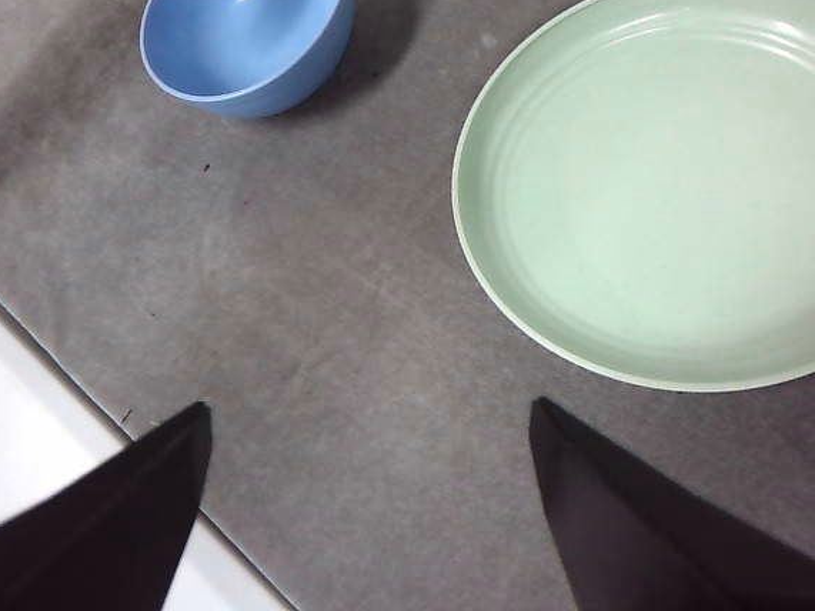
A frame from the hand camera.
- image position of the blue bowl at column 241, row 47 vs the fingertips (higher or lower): higher
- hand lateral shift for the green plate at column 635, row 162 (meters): 0.13 right
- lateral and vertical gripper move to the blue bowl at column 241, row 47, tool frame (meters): 0.08 left; 0.05 up
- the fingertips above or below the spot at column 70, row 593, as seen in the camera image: above
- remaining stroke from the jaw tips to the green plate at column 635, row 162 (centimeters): 20
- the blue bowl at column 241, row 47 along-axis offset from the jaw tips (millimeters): 345
